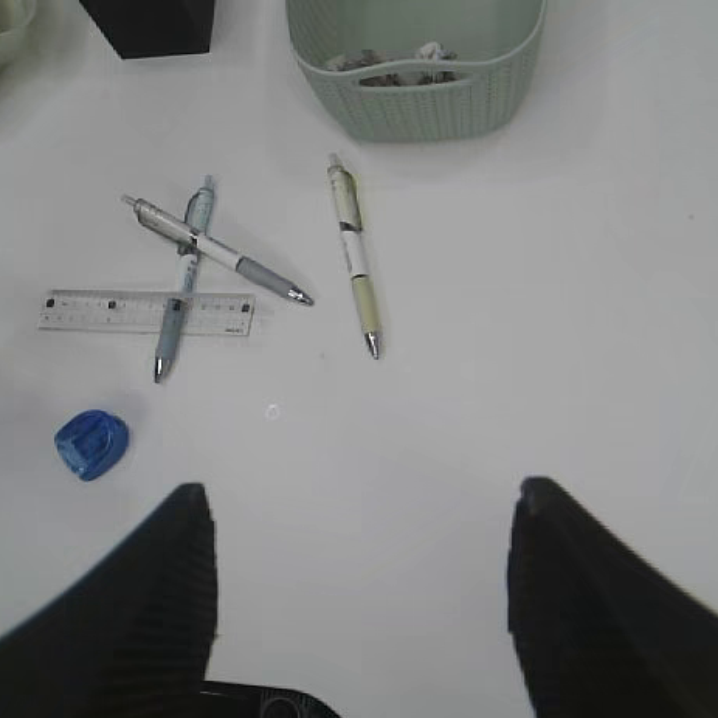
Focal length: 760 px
> Check the distance from my fingertips to the ruler.
About 17.2 in.
